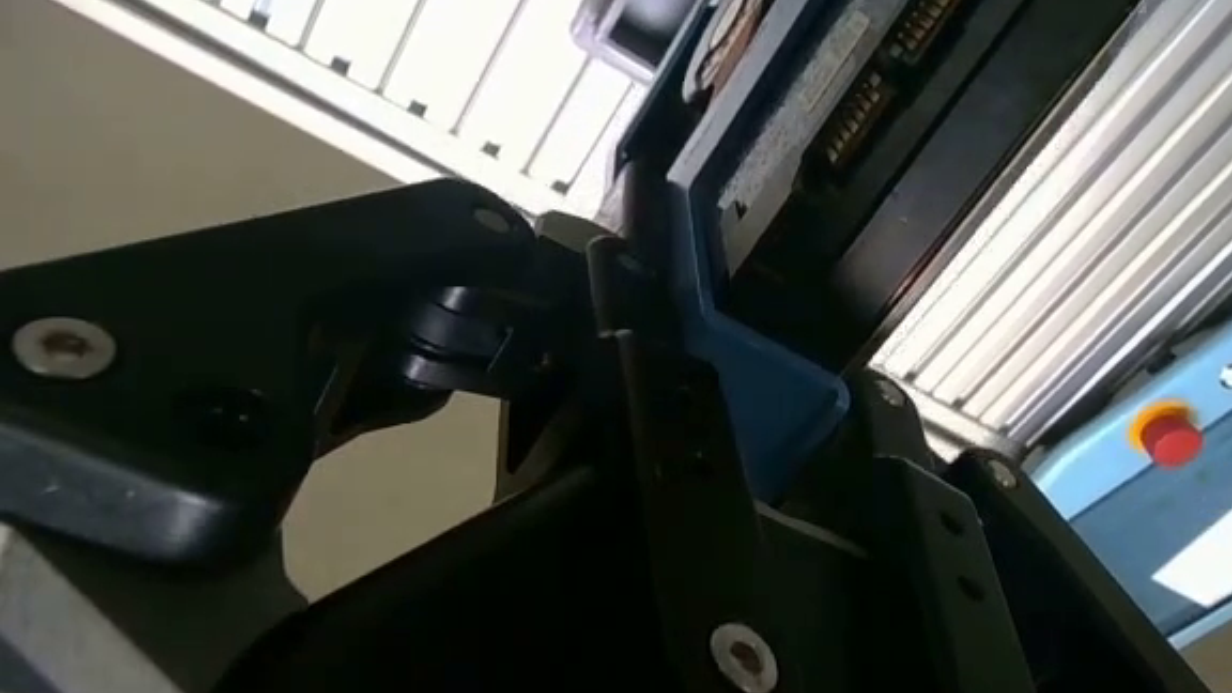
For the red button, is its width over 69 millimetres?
no

